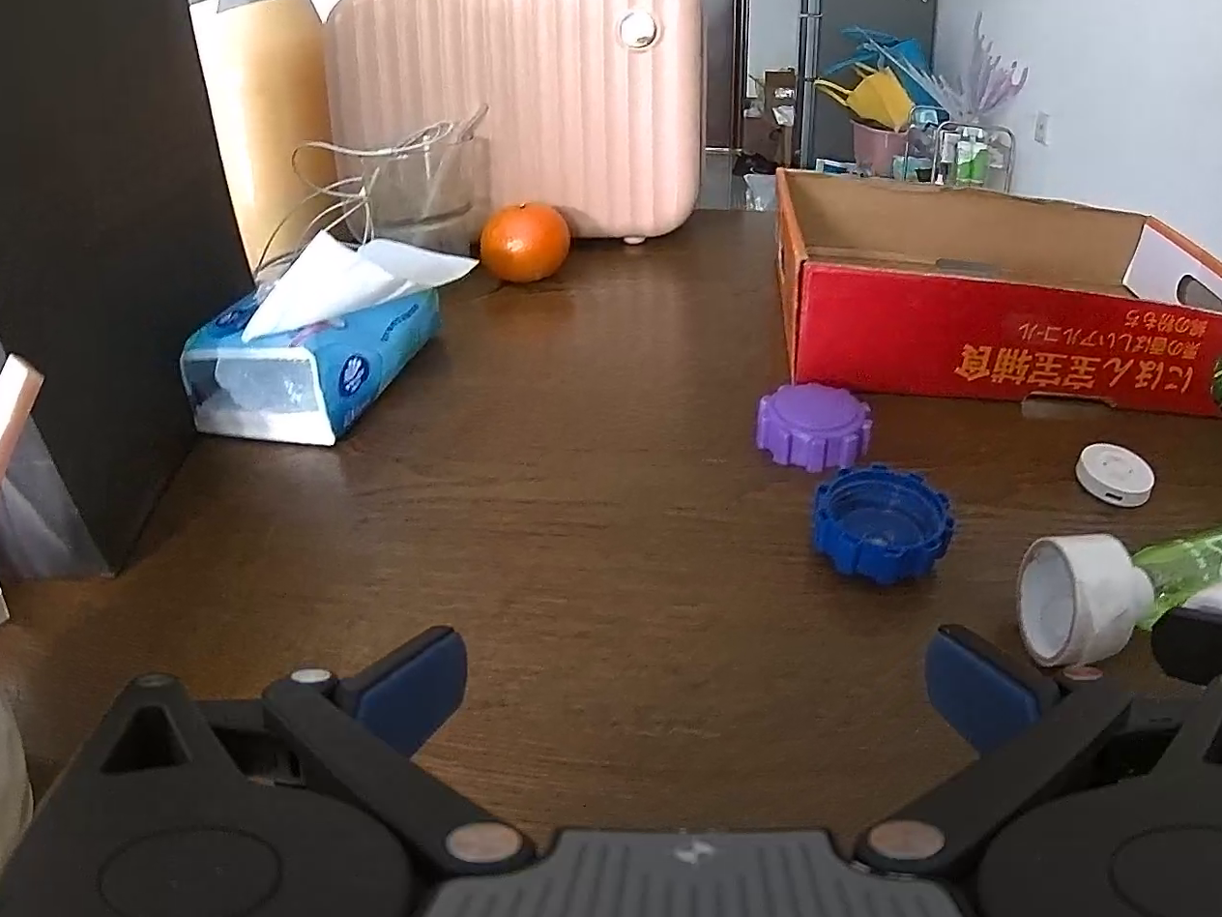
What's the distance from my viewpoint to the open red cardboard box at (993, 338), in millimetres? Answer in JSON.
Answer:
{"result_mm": 351}
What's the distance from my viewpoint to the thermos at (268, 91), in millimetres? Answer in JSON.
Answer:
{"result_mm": 478}
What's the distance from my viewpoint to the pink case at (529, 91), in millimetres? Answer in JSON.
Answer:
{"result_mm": 485}
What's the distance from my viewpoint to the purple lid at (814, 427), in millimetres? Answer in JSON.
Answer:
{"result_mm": 319}
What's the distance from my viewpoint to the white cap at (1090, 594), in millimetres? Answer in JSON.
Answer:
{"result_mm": 200}
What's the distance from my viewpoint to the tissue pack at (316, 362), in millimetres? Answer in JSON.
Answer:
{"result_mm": 303}
